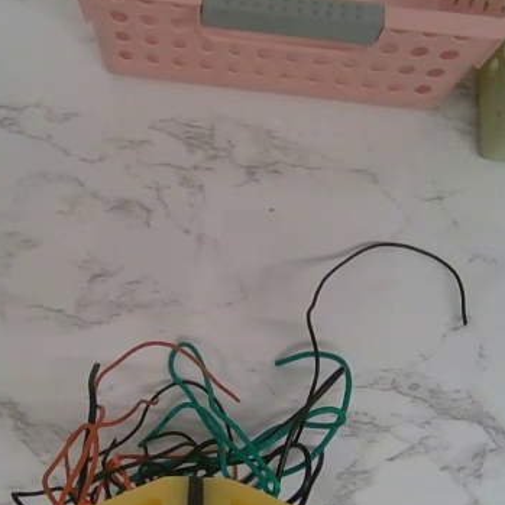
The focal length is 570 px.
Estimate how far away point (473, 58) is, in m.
0.266
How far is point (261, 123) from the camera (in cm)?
32.3
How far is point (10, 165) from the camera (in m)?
0.319
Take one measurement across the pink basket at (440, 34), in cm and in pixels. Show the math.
True size ≈ 19.5 cm
Opposite edges: (100, 49), (495, 49)
Size in pixels = 495 - 100 = 395 px
